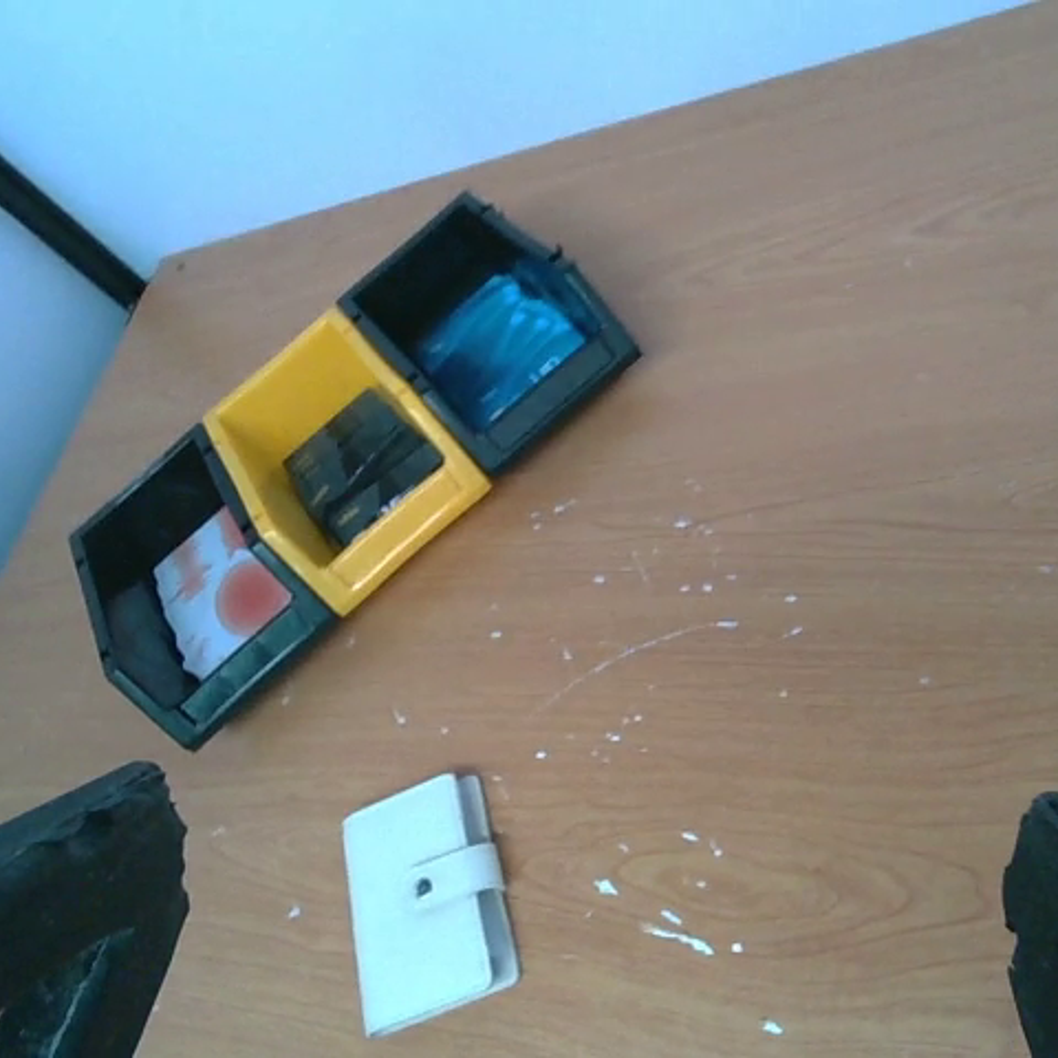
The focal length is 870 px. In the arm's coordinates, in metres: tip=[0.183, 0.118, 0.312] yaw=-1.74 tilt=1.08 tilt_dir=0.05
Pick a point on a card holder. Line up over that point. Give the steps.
Card holder: pixel (437, 948)
Spot straight below the gripper: (908, 988)
Gap right in the image ≈ -0.205 m
Gap up in the image ≈ 0.020 m
Image right, in the arm's axes = (cos(yaw), sin(yaw)) = (cos(-1.74), sin(-1.74)) = (-0.168, -0.986)
Image up, in the arm's axes = (-sin(yaw), cos(yaw)) = (0.986, -0.168)
Move = gap right × image right + gap up × image up = -0.205 × (-0.168, -0.986) + 0.020 × (0.986, -0.168) = (0.054, 0.199) m
New position = tip + move = (0.183, 0.118) + (0.054, 0.199) = (0.237, 0.317) m
Length of the move = √(0.054² + 0.199²) = 0.206 m
Lined up before the move (within 0.02 m)? 0.206 ≥ 0.02, so no
